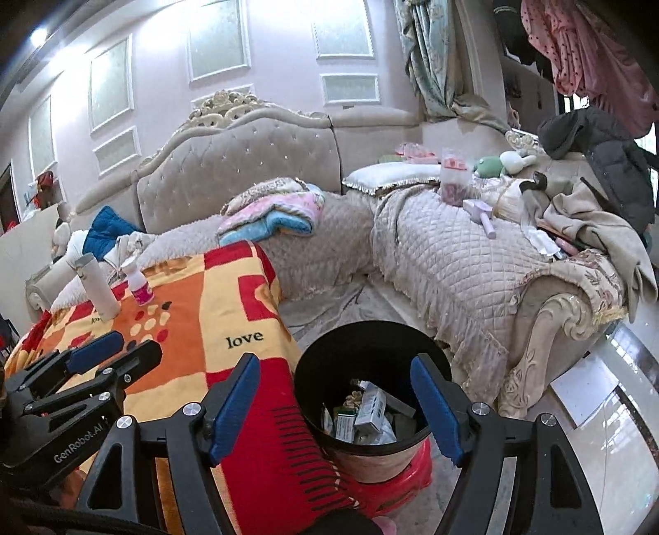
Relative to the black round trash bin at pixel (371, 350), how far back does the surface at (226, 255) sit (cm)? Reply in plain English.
I'd say 21.9 centimeters.
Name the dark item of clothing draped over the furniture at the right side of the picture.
A black puffer jacket
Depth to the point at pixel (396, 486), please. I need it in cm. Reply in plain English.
I'd estimate 35.7 centimeters.
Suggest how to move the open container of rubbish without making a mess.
Keep it upright and grip the rim firmly
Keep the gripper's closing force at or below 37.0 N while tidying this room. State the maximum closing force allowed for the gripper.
37.0 N
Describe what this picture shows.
A cluttered living room with a tufted beige sofa covered in quilted fabric, clothes and blankets, with a bin of rubbish and black and blue gripper jaws in the foreground.
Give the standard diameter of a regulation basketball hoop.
18 inches (about 46 cm)
